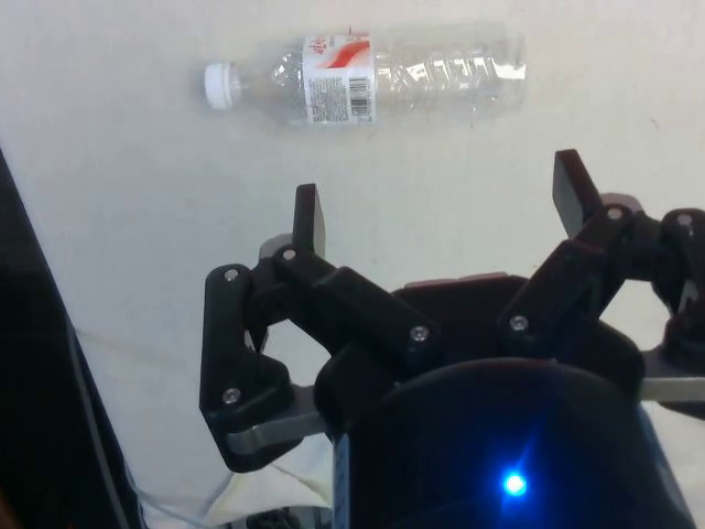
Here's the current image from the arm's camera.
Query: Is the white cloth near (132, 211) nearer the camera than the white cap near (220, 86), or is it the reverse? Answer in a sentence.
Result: Looking at the white cloth near (132, 211) and the white cap near (220, 86), the camera sits closer to the white cap.
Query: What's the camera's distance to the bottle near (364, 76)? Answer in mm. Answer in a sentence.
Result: The camera is separated from the bottle near (364, 76) by 453 mm.
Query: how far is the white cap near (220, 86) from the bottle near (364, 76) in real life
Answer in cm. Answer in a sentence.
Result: As the crow flies, the bottle near (364, 76) to the white cap near (220, 86) is 10.4 cm.
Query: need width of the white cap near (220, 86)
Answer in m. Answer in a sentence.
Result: Side to side, the width of the white cap near (220, 86) is about 0.026 m.
